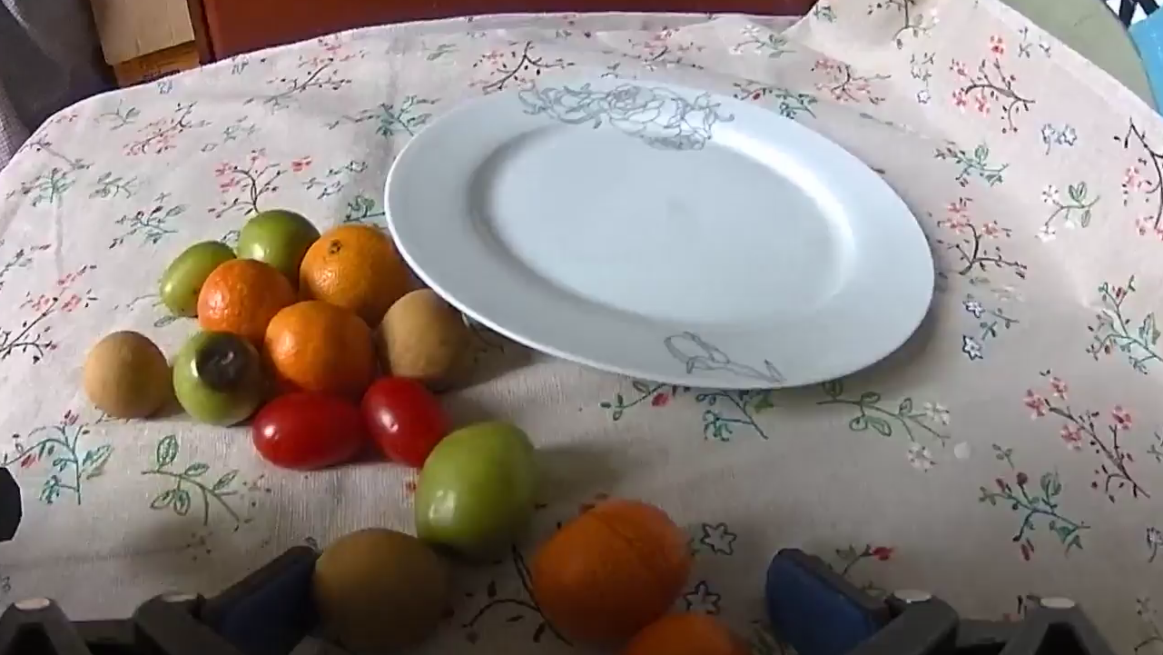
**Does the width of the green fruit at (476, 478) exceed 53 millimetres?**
nope

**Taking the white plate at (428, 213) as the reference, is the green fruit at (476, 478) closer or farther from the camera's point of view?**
closer

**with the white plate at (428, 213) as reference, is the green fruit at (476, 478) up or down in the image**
down

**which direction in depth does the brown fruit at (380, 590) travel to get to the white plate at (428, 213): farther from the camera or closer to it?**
farther

